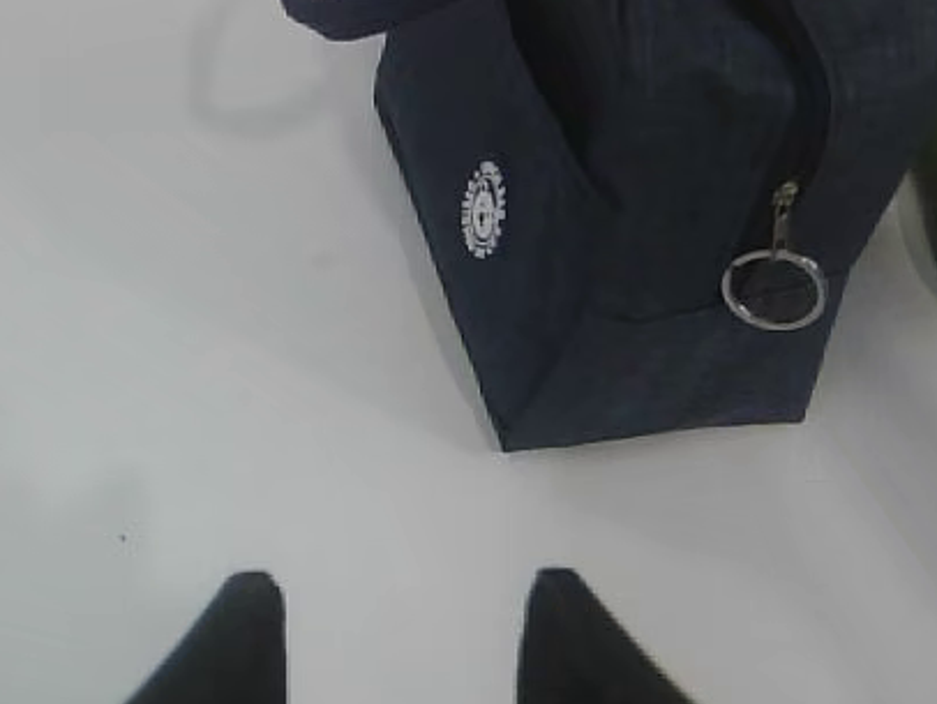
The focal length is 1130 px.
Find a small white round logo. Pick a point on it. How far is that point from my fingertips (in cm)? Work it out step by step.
Where the fingertips would meet: pixel (401, 652), depth ≈ 12.0 cm
Small white round logo: pixel (483, 211), depth ≈ 39.4 cm
Ahead = object depth - fingertip depth = 39.4 - 12.0 = 27.4 cm
Right of the fingertips ≈ 3.4 cm
Down from the fingertips ≈ -8.1 cm
Total distance = sqrt(ahead^2 + right^2 + down^2) = sqrt(27.4^2 + 3.4^2 + (-8.1)^2) = 28.8 cm
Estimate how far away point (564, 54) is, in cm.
32.6
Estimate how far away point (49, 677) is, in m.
0.344
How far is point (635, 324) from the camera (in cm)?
34.5
